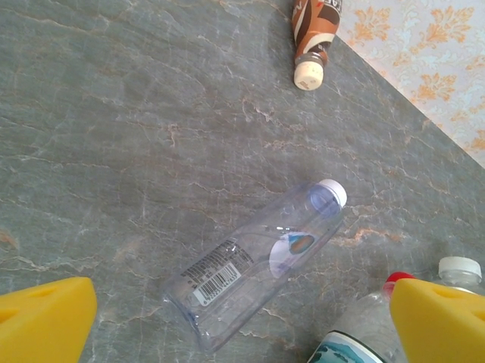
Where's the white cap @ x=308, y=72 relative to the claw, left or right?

right

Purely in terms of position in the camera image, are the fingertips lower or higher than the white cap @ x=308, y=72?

lower

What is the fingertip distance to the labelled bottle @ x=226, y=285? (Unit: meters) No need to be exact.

0.09 m

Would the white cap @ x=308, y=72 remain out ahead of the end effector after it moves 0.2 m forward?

yes

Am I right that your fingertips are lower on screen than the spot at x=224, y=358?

no

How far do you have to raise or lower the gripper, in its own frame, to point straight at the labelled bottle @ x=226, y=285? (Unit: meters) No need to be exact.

0.06 m down

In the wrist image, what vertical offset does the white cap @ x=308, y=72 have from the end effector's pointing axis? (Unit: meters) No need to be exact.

0.04 m up

